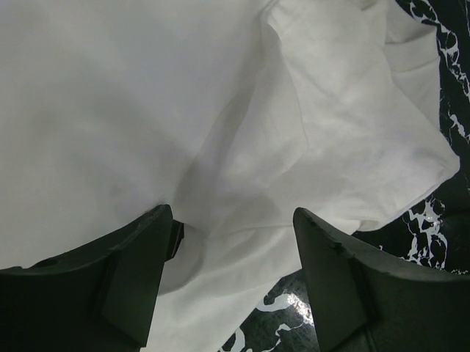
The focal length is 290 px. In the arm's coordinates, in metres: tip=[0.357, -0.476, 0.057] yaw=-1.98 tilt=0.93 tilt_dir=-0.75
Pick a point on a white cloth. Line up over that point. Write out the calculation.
White cloth: at (240, 113)
Going straight down, the gripper lands at: (215, 210)
Offset right in the picture ≈ 0.014 m
Offset up in the picture ≈ 0.060 m
Picture right, in the arm's axes = (cos(yaw), sin(yaw)) = (cos(-1.98), sin(-1.98)) = (-0.398, -0.917)
Picture up, in the arm's axes = (-sin(yaw), cos(yaw)) = (0.917, -0.398)
Move = offset right * picture right + offset up * picture up = 0.014 * (-0.398, -0.917) + 0.060 * (0.917, -0.398) = (0.049, -0.037) m
Target = tip + move = (0.357, -0.476) + (0.049, -0.037) = (0.406, -0.513) m
Length of the move = sqrt(0.049^2 + (-0.037)^2) = 0.061 m
Lined up to begin with (within 0.02 m)? 0.061 >= 0.02, so no
